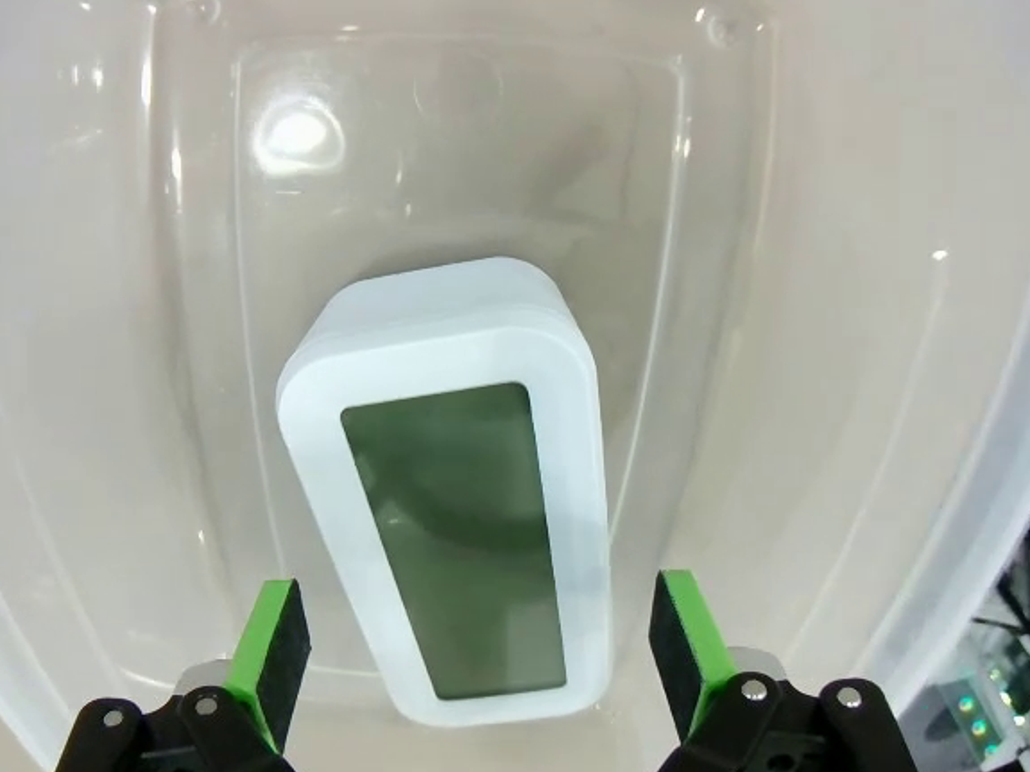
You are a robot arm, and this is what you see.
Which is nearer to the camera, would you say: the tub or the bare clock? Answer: bare clock
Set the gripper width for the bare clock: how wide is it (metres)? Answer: 0.068
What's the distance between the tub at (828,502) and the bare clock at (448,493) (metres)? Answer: 0.138
